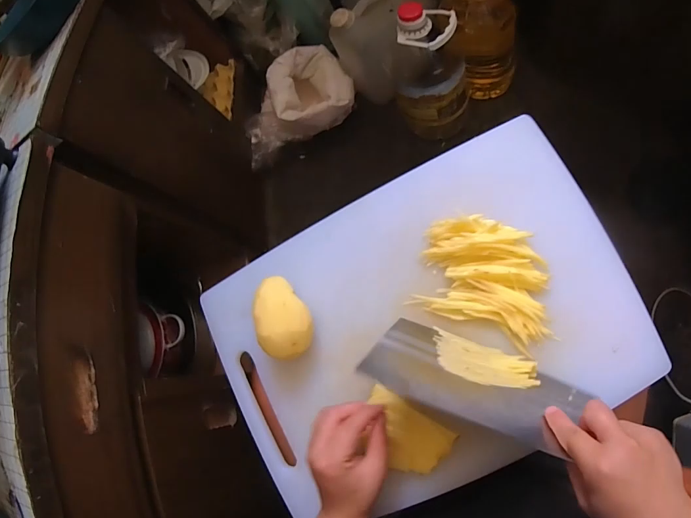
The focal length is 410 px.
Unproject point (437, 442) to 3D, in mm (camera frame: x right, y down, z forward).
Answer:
(85, 174, 352)

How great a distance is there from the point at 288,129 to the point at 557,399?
30.81 inches

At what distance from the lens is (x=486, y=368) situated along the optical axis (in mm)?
317

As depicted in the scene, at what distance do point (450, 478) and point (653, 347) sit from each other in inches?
9.62

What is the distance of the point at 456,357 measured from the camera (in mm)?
328

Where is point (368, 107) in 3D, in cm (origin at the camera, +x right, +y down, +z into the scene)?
(4.9, -36.1, 92.2)

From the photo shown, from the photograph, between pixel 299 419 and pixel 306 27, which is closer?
pixel 299 419

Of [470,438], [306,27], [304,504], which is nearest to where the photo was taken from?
[470,438]

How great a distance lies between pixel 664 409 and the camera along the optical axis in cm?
57.5

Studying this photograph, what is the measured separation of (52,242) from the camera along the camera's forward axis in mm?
367

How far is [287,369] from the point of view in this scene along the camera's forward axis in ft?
1.39

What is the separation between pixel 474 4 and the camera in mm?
618

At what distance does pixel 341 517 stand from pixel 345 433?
0.270 feet

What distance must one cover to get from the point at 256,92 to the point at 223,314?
2.592 feet

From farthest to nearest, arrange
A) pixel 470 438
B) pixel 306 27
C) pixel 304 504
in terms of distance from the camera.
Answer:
pixel 306 27 → pixel 304 504 → pixel 470 438

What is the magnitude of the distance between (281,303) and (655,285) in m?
0.73

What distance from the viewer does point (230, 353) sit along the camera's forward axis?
0.46m

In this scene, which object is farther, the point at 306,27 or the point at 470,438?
the point at 306,27

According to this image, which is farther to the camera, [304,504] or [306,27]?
[306,27]

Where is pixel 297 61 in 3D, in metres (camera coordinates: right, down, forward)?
(-0.122, -0.461, 0.868)

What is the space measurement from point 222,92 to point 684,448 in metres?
1.31

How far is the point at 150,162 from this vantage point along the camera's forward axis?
22.40 inches

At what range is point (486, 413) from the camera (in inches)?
10.28
